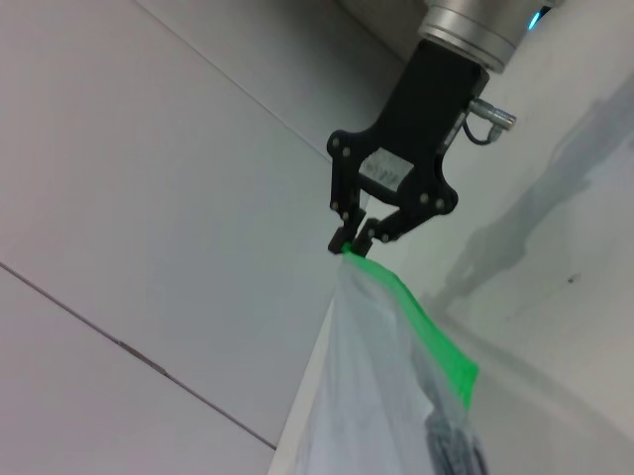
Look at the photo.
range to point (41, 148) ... 22.3 inches
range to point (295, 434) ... 21.0 inches
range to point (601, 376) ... 11.2 inches
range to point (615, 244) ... 13.2 inches
